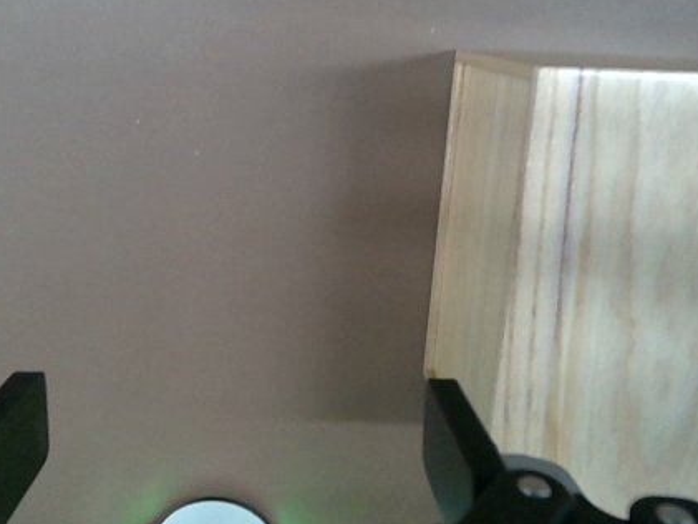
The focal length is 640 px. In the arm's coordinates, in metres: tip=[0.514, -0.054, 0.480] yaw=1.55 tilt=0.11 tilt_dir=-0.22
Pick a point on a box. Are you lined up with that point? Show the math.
Box: at (620, 334)
Where the gripper would land: (276, 142)
Error right in the picture ≈ 0.249 m
Error up in the picture ≈ -0.113 m
Picture right, in the arm's axes = (cos(yaw), sin(yaw)) = (cos(1.55), sin(1.55)) = (0.021, 1.000)
Picture up, in the arm's axes = (-sin(yaw), cos(yaw)) = (-1.000, 0.021)
Move = error right × picture right + error up × picture up = 0.249 × (0.021, 1.000) + (-0.113) × (-1.000, 0.021) = (0.118, 0.247) m
Goal = tip + move = (0.514, -0.054) + (0.118, 0.247) = (0.632, 0.193) m
Length of the move = √(0.118² + 0.247²) = 0.274 m
Lined up (within 0.02 m)? 0.274 ≥ 0.02, so no
